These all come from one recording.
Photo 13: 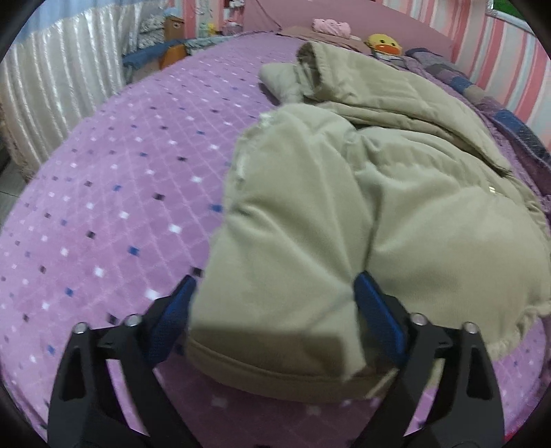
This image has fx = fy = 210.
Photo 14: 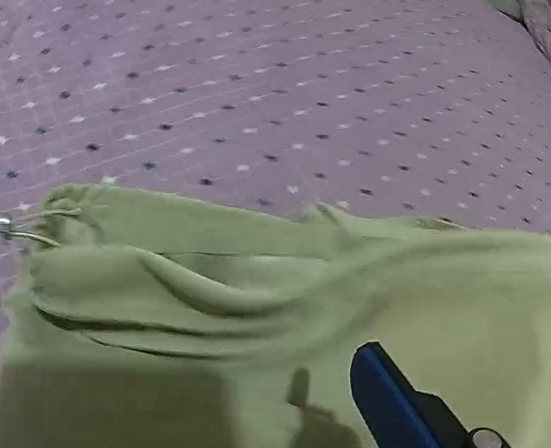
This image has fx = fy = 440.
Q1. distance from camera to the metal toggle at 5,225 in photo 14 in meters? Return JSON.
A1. {"answer_m": 0.264}

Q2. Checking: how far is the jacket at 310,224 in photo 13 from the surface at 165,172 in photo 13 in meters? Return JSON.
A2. {"answer_m": 0.143}

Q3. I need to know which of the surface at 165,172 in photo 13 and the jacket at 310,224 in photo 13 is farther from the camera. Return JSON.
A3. {"answer": "surface at 165,172 in photo 13"}

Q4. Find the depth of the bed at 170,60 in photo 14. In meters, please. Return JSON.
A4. {"answer_m": 0.435}

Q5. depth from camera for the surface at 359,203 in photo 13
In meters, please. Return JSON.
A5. {"answer_m": 0.116}

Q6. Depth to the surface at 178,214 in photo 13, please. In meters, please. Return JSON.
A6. {"answer_m": 0.148}

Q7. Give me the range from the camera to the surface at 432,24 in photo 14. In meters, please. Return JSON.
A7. {"answer_m": 0.775}

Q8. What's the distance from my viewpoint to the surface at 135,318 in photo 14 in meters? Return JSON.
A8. {"answer_m": 0.233}

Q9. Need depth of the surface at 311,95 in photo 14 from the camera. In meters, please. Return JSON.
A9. {"answer_m": 0.482}

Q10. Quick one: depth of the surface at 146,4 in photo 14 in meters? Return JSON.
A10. {"answer_m": 0.488}

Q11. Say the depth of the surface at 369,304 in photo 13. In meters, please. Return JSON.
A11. {"answer_m": 0.086}

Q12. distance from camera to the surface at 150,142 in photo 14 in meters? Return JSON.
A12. {"answer_m": 0.361}

